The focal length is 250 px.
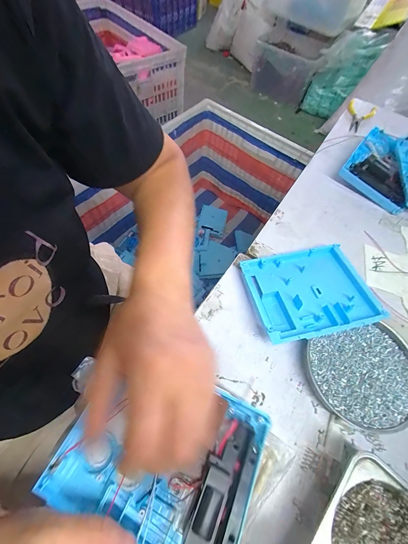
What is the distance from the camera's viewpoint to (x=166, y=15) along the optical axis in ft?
6.730

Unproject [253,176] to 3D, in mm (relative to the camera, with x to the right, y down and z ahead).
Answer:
(228, -437, 1133)

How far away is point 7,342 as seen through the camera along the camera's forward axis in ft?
0.666

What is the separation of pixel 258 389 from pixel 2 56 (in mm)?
365

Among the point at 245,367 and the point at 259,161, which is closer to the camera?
the point at 245,367

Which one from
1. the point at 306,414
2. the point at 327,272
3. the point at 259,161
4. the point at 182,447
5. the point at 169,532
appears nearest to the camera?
the point at 182,447

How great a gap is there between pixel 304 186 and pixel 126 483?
1.649 feet

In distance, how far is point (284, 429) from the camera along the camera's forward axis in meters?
0.284

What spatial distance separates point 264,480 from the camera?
0.774 feet

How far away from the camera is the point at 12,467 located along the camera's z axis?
0.938 feet

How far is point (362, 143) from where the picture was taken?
1.571ft

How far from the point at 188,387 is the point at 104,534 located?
128mm

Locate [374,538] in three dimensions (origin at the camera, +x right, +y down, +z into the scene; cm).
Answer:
(14.8, 23.2, 21.5)

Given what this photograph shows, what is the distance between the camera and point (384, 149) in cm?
50.3

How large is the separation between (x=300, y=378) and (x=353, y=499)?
0.114m

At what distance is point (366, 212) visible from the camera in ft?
1.462

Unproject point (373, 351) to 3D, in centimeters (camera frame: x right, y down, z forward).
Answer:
(21.9, 10.3, 32.1)

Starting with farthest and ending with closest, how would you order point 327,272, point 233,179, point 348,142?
point 233,179 → point 348,142 → point 327,272

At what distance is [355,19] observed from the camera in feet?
4.357

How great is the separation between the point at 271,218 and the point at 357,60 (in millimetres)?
1669

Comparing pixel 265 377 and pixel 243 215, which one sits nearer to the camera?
pixel 265 377

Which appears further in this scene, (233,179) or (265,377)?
(233,179)

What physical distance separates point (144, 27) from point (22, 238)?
70.98 inches
